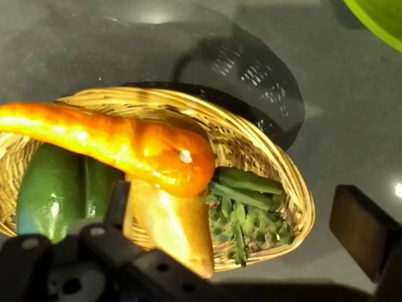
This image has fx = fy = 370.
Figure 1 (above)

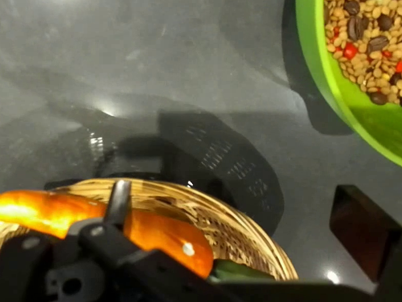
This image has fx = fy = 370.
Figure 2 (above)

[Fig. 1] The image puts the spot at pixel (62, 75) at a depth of two hundred eighty millimetres.
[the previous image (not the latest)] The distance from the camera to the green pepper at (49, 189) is two hundred forty-one millimetres.
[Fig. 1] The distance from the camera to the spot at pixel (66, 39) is two hundred sixty-four millimetres.
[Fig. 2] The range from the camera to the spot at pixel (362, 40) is two hundred thirty-five millimetres.
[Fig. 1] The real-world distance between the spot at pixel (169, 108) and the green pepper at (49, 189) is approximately ninety-eight millimetres.
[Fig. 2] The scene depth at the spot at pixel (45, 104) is two hundred fifty-nine millimetres.
